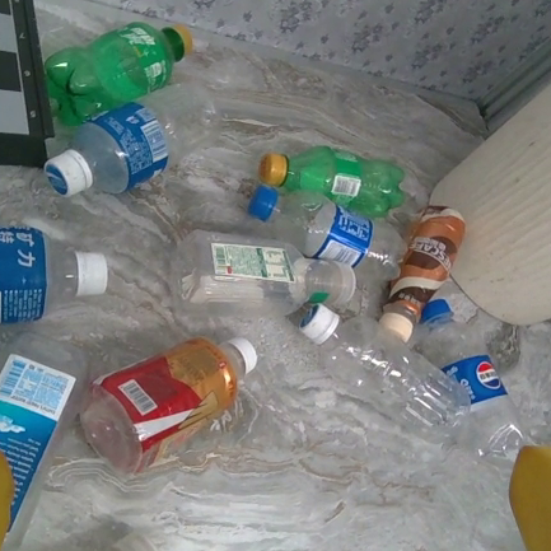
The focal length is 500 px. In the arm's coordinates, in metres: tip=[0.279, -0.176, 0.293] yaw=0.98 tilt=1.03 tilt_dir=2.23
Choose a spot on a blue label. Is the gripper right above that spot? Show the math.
Blue label: at (4, 257)
Going straight down, the gripper lands at: (53, 538)
Offset right in the picture ≈ -0.065 m
Offset up in the picture ≈ 0.149 m
Picture right, in the arm's axes = (cos(yaw), sin(yaw)) = (cos(0.98), sin(0.98)) = (0.557, 0.830)
Picture up, in the arm's axes = (-sin(yaw), cos(yaw)) = (-0.830, 0.557)
Move = offset right × picture right + offset up × picture up = -0.065 × (0.557, 0.830) + 0.149 × (-0.830, 0.557) = (-0.160, 0.029) m
New position = tip + move = (0.279, -0.176) + (-0.160, 0.029) = (0.119, -0.147) m
Distance to move = √((-0.160)² + 0.029²) = 0.163 m
Lined up (within 0.02 m)? 0.163 ≥ 0.02, so no
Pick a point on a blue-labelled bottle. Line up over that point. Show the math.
Blue-labelled bottle: at (134, 141)
Going straight down, the gripper lands at: (53, 538)
Offset right in the picture ≈ -0.001 m
Offset up in the picture ≈ 0.273 m
Picture right, in the arm's axes = (cos(yaw), sin(yaw)) = (cos(0.98), sin(0.98)) = (0.557, 0.830)
Picture up, in the arm's axes = (-sin(yaw), cos(yaw)) = (-0.830, 0.557)
Move = offset right × picture right + offset up × picture up = -0.001 × (0.557, 0.830) + 0.273 × (-0.830, 0.557) = (-0.227, 0.151) m
New position = tip + move = (0.279, -0.176) + (-0.227, 0.151) = (0.052, -0.025) m
Distance to move = √((-0.227)² + 0.151²) = 0.273 m
Lined up to begin with (within 0.02 m)? 0.273 ≥ 0.02, so no
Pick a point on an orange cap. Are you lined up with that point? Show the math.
Orange cap: at (272, 173)
Going straight down, the gripper lands at: (53, 538)
Offset right in the picture ≈ 0.134 m
Offset up in the picture ≈ 0.314 m
Picture right, in the arm's axes = (cos(yaw), sin(yaw)) = (cos(0.98), sin(0.98)) = (0.557, 0.830)
Picture up, in the arm's axes = (-sin(yaw), cos(yaw)) = (-0.830, 0.557)
Move = offset right × picture right + offset up × picture up = 0.134 × (0.557, 0.830) + 0.314 × (-0.830, 0.557) = (-0.186, 0.286) m
New position = tip + move = (0.279, -0.176) + (-0.186, 0.286) = (0.093, 0.110) m
Distance to move = √((-0.186)² + 0.286²) = 0.341 m
Lined up (within 0.02 m)? 0.341 ≥ 0.02, so no
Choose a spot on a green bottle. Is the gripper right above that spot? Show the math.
Green bottle: at (363, 186)
Going straight down, the gripper lands at: (53, 538)
Offset right in the picture ≈ 0.229 m
Offset up in the picture ≈ 0.323 m
Picture right, in the arm's axes = (cos(yaw), sin(yaw)) = (cos(0.98), sin(0.98)) = (0.557, 0.830)
Picture up, in the arm's axes = (-sin(yaw), cos(yaw)) = (-0.830, 0.557)
Move = offset right × picture right + offset up × picture up = 0.229 × (0.557, 0.830) + 0.323 × (-0.830, 0.557) = (-0.141, 0.370) m
New position = tip + move = (0.279, -0.176) + (-0.141, 0.370) = (0.138, 0.194) m
Distance to move = √((-0.141)² + 0.370²) = 0.396 m
Lined up (within 0.02 m)? 0.396 ≥ 0.02, so no
